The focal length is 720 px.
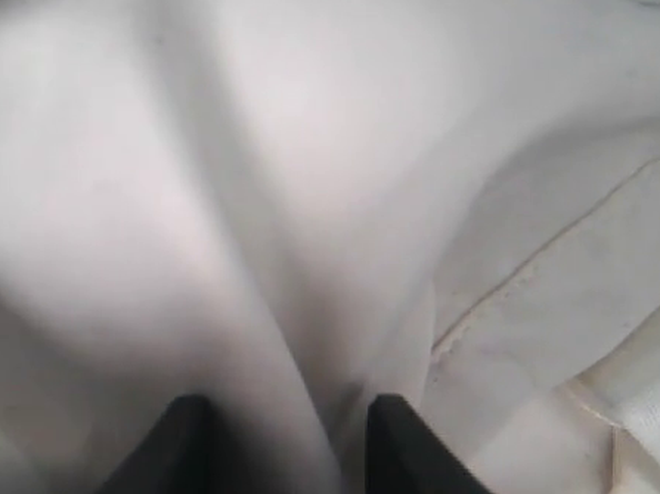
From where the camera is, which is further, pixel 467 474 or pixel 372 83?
pixel 372 83

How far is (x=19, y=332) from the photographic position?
4.50 inches

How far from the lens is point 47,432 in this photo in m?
0.12

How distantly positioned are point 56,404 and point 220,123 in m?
0.05

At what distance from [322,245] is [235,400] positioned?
32 mm

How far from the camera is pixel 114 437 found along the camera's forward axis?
119 millimetres

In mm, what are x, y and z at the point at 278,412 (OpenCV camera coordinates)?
(-8, 26, 113)

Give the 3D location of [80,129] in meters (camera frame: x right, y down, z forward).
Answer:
(-0.040, -0.019, 0.113)

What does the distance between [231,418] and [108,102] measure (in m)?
0.05

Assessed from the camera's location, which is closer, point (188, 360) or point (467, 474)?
point (467, 474)

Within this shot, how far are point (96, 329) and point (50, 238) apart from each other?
1.6 centimetres

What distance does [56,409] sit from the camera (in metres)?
0.12

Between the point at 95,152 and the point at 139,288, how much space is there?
0.89 inches

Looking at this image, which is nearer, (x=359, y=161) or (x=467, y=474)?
(x=467, y=474)

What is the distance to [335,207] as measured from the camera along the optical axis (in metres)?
0.13

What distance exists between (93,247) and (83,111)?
2.2cm

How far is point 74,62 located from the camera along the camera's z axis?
4.47 inches

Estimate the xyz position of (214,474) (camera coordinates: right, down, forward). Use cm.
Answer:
(-1.8, 3.6, 11.5)

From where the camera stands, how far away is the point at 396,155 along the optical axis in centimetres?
13.3

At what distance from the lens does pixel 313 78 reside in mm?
128

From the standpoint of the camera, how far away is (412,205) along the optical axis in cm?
13.4
